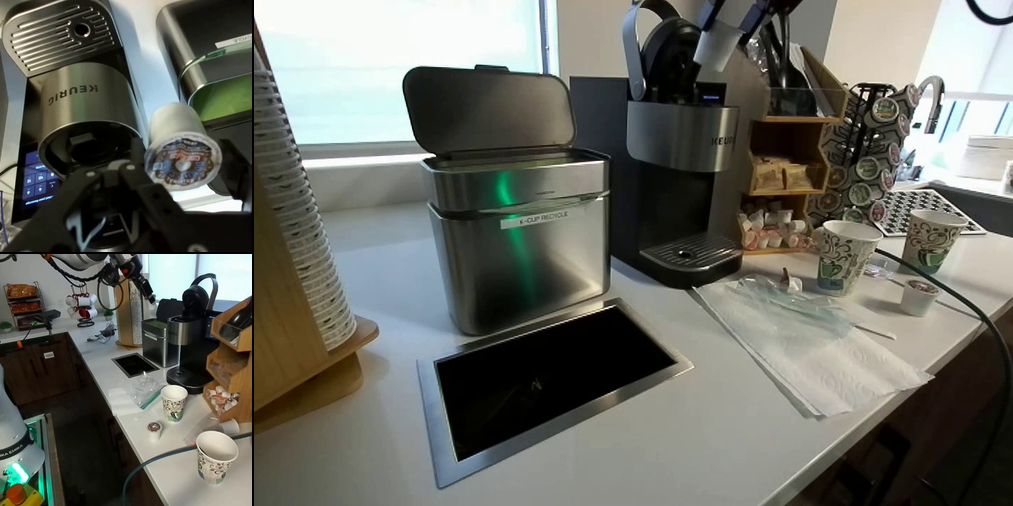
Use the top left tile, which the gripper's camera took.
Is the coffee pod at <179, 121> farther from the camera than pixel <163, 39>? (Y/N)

N.

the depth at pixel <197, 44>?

39.3 cm.

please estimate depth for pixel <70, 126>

25.7 cm.

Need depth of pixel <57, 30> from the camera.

44.5 cm.

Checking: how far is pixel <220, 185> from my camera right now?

40.6 cm.

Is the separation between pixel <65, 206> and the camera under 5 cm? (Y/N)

N.

